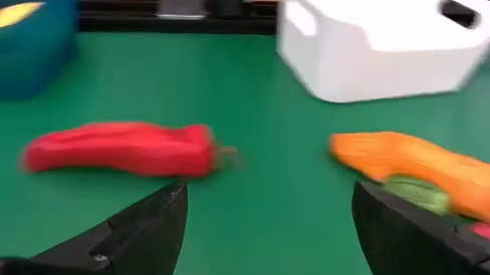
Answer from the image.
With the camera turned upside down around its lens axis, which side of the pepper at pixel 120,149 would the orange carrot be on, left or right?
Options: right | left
left
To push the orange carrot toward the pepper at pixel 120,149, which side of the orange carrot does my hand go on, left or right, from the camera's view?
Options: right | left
right
